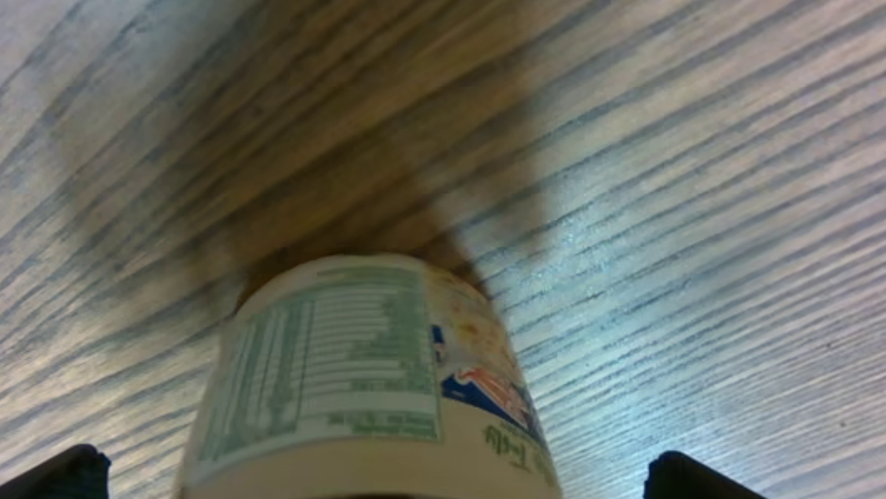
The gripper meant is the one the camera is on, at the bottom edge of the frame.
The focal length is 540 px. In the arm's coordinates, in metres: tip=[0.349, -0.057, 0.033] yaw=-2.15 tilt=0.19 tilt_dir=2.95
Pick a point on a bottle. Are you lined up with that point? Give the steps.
Bottle: pixel (369, 473)
Spot straight below the gripper: (380, 334)
Error right in the picture ≈ -0.004 m
Error up in the picture ≈ 0.024 m (measured in the arm's xy plane; from this camera angle, the point appears below the landing spot)
Picture right, in the arm's axes = (cos(yaw), sin(yaw)) = (cos(-2.15), sin(-2.15)) = (-0.547, -0.837)
Picture up, in the arm's axes = (-sin(yaw), cos(yaw)) = (0.837, -0.547)
Move = error right × picture right + error up × picture up = -0.004 × (-0.547, -0.837) + 0.024 × (0.837, -0.547) = (0.022, -0.010) m
New position = tip + move = (0.349, -0.057) + (0.022, -0.010) = (0.371, -0.067) m
Length of the move = √(0.022² + (-0.010)²) = 0.024 m
Lined up (within 0.02 m)? 0.024 ≥ 0.02, so no
